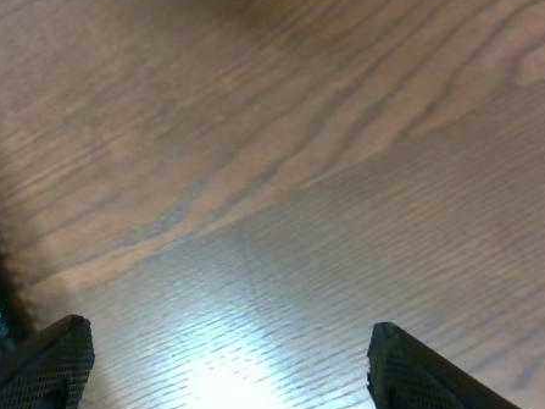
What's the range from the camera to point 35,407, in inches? about 2.6 in
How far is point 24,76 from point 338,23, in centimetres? about 21.2 cm
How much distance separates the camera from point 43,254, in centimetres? about 26.4 cm
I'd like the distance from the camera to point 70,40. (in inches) about 9.9 in
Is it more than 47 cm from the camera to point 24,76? no
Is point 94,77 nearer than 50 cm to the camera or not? yes
